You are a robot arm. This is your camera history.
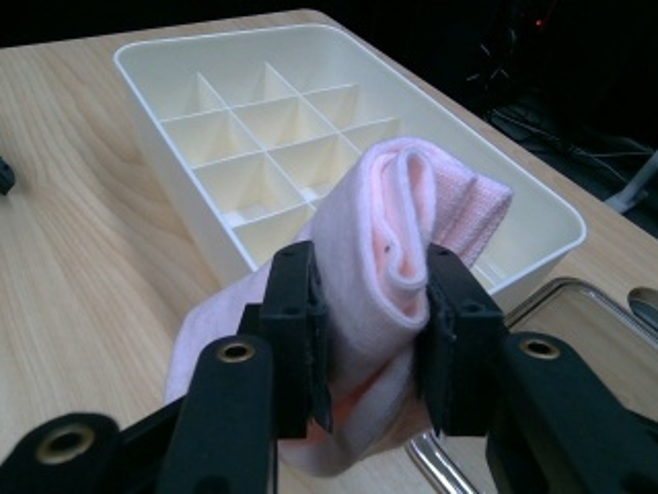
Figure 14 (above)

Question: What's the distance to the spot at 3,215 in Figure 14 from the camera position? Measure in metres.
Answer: 0.297

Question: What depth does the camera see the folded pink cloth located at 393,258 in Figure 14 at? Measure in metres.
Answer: 0.078

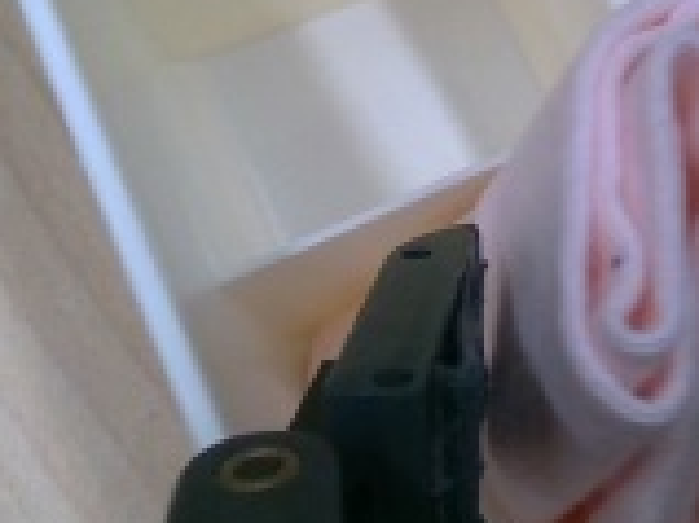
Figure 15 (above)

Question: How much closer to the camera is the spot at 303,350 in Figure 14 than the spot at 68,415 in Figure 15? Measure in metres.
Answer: 0.102

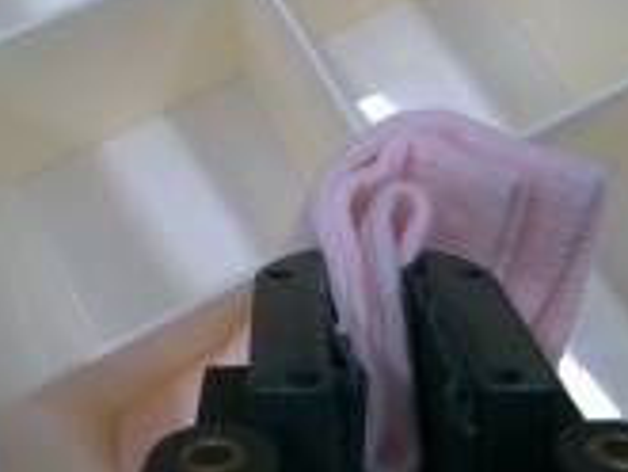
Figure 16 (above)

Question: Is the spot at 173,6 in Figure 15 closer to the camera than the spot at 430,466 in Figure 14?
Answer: yes

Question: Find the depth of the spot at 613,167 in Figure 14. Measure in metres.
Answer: 1.727

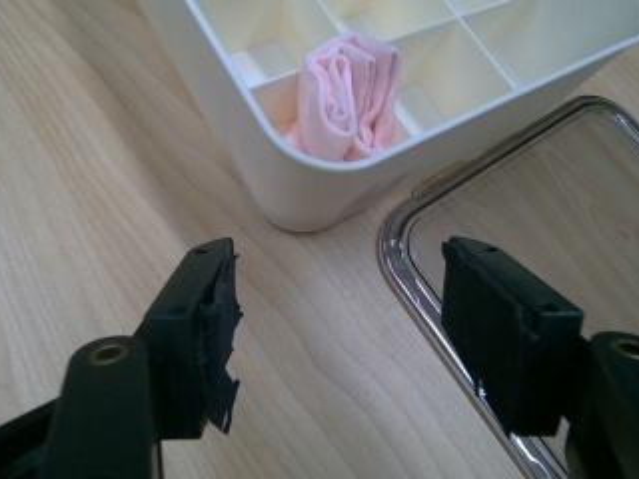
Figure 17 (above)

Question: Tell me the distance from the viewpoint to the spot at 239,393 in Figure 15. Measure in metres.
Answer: 0.112

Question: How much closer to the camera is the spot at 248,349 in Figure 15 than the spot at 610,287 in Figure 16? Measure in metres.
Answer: 0.044

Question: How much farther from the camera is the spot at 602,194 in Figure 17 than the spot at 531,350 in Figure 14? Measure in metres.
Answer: 0.190

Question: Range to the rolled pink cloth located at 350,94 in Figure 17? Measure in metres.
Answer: 0.172

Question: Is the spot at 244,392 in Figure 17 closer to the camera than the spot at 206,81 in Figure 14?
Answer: yes

